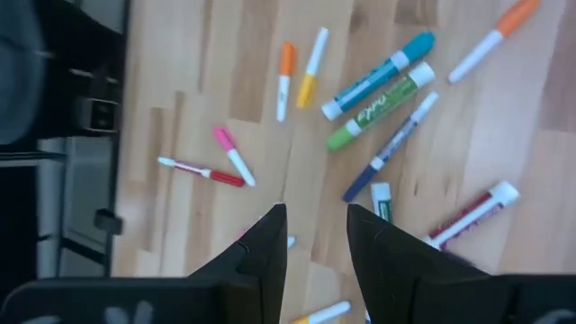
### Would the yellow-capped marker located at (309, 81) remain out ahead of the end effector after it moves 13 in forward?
no

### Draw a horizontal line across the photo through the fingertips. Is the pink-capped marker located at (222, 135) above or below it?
The pink-capped marker located at (222, 135) appears above the fingertips in the photo.

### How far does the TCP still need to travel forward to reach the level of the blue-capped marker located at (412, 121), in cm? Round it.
18 cm along the approach axis.

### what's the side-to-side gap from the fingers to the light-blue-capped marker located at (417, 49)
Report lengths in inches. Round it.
About 4 in to the right.

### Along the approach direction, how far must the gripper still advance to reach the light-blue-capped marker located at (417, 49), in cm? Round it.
The light-blue-capped marker located at (417, 49): 19 cm.

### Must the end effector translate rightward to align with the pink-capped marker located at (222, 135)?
no

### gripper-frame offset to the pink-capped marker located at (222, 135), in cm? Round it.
Move the gripper 9 cm to the left, 4 cm down and 25 cm forward.

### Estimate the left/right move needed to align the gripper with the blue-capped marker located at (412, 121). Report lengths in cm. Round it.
About 11 cm to the right, I think.

